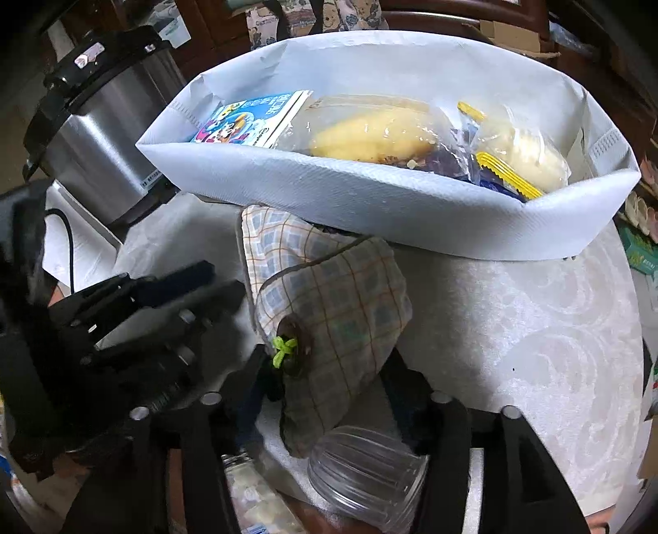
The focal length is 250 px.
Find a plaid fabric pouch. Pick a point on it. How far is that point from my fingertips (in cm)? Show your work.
Where the fingertips would meet: at (327, 356), depth ≈ 12.9 cm
Plaid fabric pouch: at (329, 311), depth ≈ 10.7 cm
Ahead = object depth − fingertip depth = 10.7 − 12.9 = -2.2 cm
Right of the fingertips ≈ 0.1 cm
Down from the fingertips ≈ -2.6 cm
Distance = √(ahead² + right² + down²) = √((-2.2)² + 0.1² + (-2.6)²) = 3.4 cm
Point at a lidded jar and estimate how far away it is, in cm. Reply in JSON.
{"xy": [246, 484], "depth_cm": 9.8}
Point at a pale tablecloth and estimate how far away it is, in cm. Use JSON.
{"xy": [513, 329], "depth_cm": 11.1}
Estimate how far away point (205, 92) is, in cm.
18.0
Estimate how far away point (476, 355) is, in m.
0.111
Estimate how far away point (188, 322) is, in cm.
11.9
